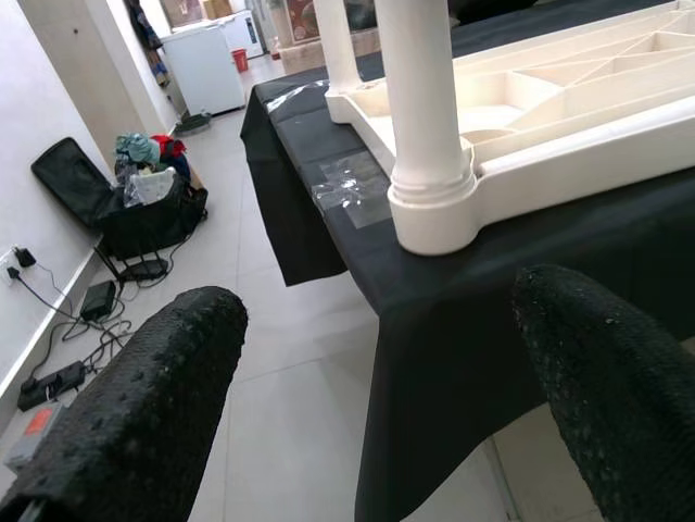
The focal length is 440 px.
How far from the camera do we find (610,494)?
67 millimetres

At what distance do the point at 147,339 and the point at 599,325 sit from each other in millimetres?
74

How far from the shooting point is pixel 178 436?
0.225 feet

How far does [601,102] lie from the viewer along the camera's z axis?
379mm

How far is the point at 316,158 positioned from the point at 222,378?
0.401 meters

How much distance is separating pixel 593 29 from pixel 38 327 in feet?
5.753

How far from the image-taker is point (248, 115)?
0.951 meters

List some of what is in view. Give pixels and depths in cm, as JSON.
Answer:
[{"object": "round socket", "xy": [436, 206], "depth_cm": 26.3}]

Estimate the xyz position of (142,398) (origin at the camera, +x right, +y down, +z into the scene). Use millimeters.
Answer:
(-30, 20, 63)

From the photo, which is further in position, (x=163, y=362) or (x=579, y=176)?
(x=579, y=176)

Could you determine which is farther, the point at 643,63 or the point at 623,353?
the point at 643,63

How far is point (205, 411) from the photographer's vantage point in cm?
7.8

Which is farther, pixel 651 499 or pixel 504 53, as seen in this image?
pixel 504 53

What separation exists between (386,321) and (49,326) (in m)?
1.701

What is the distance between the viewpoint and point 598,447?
2.75 inches

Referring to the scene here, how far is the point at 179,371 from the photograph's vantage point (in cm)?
7.1

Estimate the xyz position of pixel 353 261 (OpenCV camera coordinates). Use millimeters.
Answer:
(0, 0, 290)

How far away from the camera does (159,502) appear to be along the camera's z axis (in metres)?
0.064
